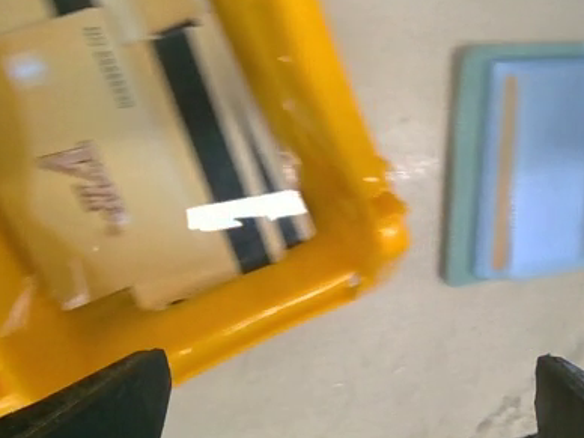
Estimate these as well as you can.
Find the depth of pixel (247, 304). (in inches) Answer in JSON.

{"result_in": 9.0}

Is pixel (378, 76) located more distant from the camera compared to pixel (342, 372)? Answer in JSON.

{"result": false}

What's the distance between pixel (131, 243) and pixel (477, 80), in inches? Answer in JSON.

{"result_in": 5.8}

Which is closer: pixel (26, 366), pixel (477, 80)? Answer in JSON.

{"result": "pixel (26, 366)"}

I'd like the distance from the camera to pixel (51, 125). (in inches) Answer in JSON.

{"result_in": 8.2}

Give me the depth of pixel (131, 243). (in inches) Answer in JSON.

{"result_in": 8.9}

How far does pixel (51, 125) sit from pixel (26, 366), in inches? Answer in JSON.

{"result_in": 2.8}

